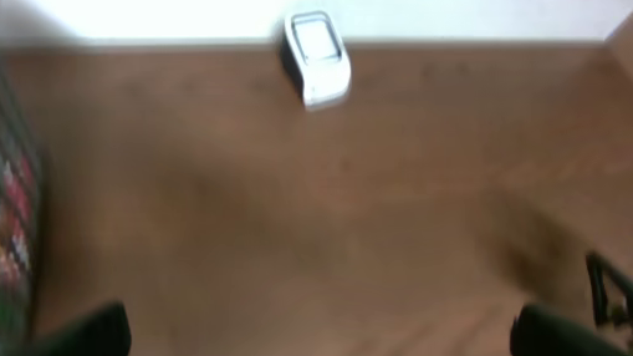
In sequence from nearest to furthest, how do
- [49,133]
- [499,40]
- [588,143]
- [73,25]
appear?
[49,133] → [73,25] → [588,143] → [499,40]

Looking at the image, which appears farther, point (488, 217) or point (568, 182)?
point (568, 182)

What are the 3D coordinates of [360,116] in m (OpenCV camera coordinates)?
(0.074, -0.105, 0.690)

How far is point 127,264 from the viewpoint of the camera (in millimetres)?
495

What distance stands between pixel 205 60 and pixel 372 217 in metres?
0.381

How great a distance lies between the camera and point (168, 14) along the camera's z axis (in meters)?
0.649

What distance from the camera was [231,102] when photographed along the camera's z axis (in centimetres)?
65.1

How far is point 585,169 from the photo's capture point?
28.98 inches

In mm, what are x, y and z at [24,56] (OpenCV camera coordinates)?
(-448, -186, 616)

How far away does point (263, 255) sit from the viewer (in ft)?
1.756

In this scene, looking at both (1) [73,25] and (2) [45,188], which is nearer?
(2) [45,188]

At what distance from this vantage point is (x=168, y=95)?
2.076 feet

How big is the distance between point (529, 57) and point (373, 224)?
57.8cm

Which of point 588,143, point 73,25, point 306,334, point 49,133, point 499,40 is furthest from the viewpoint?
point 499,40

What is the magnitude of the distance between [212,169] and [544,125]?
2.061ft

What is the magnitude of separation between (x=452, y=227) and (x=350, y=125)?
0.756ft

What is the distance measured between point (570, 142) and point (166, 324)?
76.2 cm

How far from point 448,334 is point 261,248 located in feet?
0.894

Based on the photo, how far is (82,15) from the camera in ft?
2.026

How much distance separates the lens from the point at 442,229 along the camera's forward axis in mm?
610

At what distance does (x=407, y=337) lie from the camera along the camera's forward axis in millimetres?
518

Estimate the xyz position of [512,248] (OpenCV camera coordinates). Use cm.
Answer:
(30.3, 10.9, 61.9)

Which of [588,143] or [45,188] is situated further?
[588,143]
